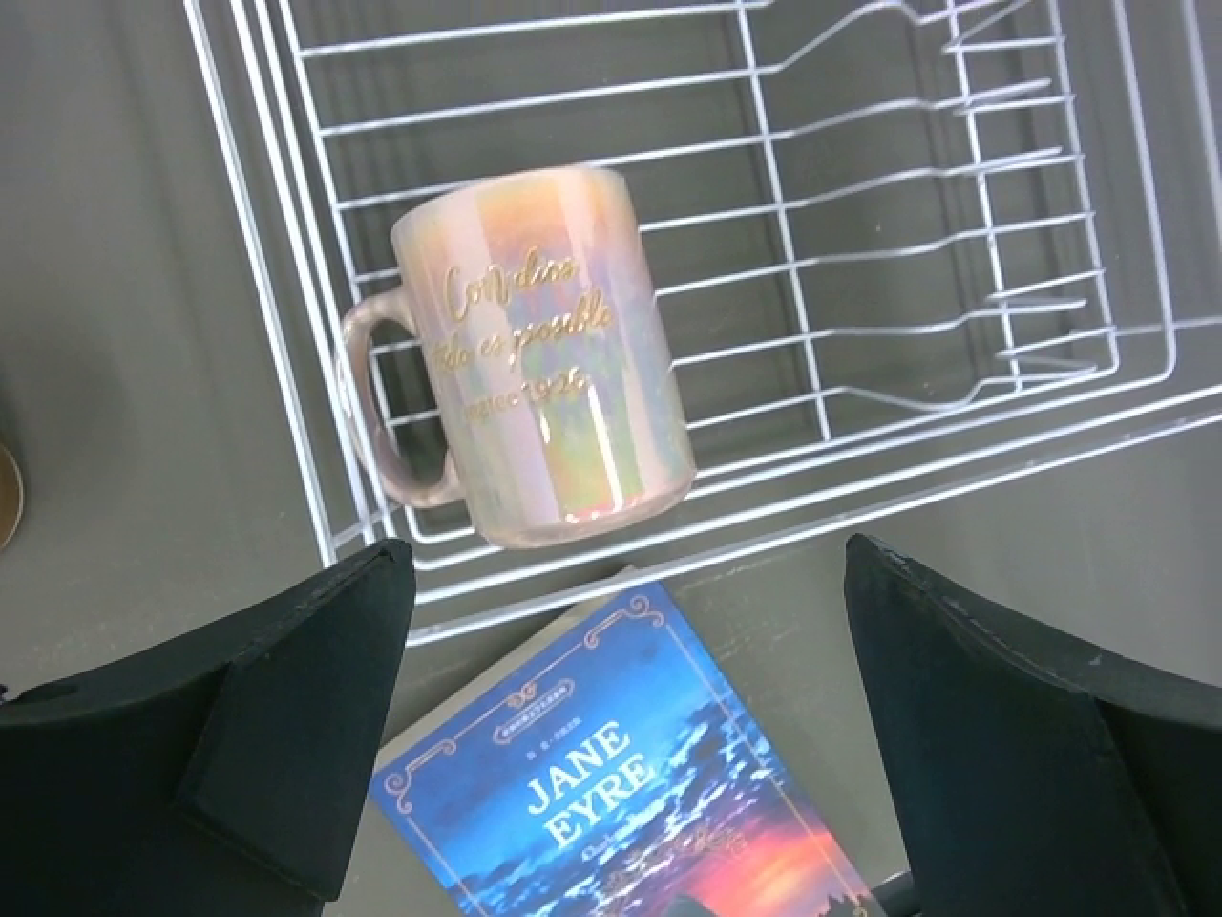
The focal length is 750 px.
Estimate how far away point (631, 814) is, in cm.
32.1
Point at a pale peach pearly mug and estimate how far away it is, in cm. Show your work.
Location: (524, 297)
Edges: (468, 186), (546, 543)
Span in the image = sqrt((546 - 468)^2 + (543 - 186)^2) = 365 px
True span ≈ 11.4 cm
Depth = focal length * true span / span in the image = 750 * 11.4 / 365 = 23.4 cm
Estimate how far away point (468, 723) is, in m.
0.305
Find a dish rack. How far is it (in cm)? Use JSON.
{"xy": [927, 297], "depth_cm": 38.1}
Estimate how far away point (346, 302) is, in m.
0.317
